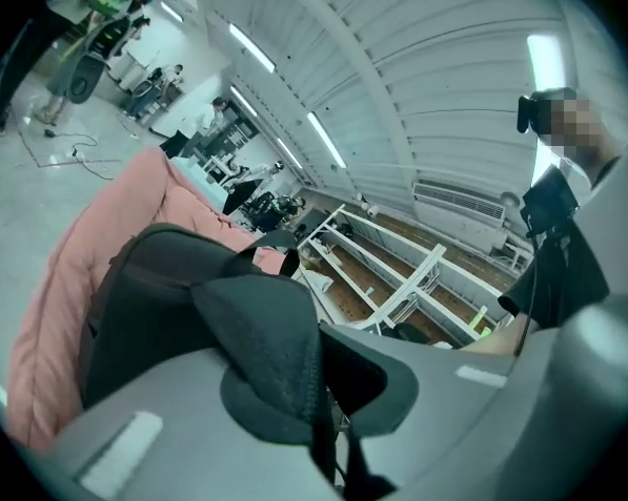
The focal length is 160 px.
### What is the depth value of the point at (255, 102)? I need it in metres. Answer in JSON.
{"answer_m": 3.49}

### Would you say the point at (281, 151) or the point at (348, 129) is farther from the camera? Answer in JSON.
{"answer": "point at (281, 151)"}

### Depth reading at the point at (339, 162)? I need it in metres. Answer in JSON.
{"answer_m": 2.86}

### I want to know how far the point at (351, 136) is from the camera. I need it in metres. Answer in JSON.
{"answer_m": 2.53}

